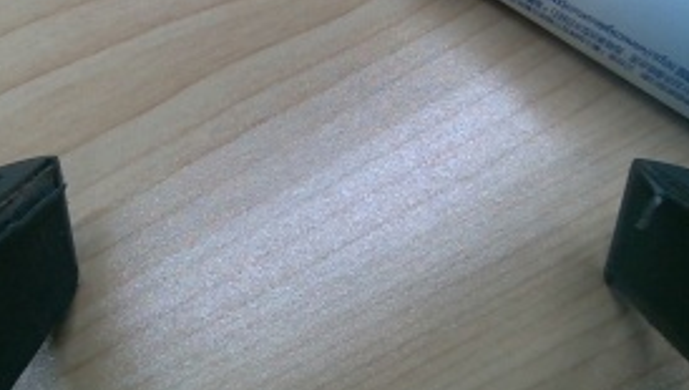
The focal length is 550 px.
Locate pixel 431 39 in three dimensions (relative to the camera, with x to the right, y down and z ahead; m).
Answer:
(0.019, -0.034, 0.119)

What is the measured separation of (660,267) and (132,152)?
0.090 m

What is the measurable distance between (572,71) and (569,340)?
57 mm

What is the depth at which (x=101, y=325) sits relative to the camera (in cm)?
9.2

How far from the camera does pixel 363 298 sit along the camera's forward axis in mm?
98

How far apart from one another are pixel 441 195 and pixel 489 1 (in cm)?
4.9

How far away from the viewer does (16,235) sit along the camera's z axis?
6.7 centimetres

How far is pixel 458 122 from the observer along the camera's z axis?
0.112 m

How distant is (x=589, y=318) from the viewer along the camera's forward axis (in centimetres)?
10.0

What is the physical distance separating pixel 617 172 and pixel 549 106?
1.8 centimetres

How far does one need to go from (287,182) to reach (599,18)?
0.066 m

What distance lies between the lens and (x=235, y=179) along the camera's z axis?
4.09 inches

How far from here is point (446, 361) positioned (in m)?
0.095

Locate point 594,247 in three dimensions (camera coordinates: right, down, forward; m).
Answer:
(0.047, 0.010, 0.105)

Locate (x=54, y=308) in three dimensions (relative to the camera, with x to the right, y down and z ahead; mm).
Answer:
(-44, 17, 79)

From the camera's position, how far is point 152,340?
0.302ft

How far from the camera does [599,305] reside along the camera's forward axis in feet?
0.333

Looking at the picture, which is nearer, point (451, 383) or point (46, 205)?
point (46, 205)

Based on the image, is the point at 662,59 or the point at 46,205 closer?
the point at 46,205

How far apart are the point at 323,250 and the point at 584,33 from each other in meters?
0.066

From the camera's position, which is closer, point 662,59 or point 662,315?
point 662,315
